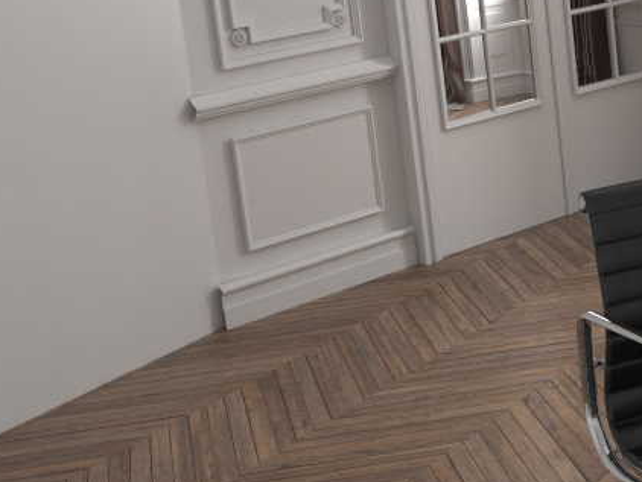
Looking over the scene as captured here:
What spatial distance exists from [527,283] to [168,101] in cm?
141

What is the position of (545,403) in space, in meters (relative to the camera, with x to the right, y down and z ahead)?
(0.62, 0.45, 3.76)

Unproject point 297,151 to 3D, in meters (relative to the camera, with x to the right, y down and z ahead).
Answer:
(-0.08, -0.32, 4.87)

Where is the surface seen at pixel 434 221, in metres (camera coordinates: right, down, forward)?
(0.43, -0.07, 5.17)

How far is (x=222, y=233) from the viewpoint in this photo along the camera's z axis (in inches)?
188

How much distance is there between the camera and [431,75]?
509cm

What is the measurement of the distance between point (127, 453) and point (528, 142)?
2264 millimetres

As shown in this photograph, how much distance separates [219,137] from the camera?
470 centimetres

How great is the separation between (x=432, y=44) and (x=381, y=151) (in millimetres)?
452

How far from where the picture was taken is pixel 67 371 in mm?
4341

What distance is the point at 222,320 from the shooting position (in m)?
4.82

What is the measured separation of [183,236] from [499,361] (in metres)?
1.20

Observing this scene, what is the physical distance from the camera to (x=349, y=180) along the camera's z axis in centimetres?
501

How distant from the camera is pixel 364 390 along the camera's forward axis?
4.06 metres

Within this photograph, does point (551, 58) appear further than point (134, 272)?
Yes

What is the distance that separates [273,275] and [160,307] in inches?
17.6

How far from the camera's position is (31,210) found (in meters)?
4.18

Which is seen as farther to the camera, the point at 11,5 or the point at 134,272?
the point at 134,272

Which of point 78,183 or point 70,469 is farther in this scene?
point 78,183

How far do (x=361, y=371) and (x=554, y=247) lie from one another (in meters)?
1.29

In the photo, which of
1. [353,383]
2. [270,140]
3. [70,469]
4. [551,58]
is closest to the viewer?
[70,469]

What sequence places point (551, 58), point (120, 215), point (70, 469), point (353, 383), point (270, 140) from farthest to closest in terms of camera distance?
point (551, 58) → point (270, 140) → point (120, 215) → point (353, 383) → point (70, 469)

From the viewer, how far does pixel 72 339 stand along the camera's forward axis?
4.34 meters
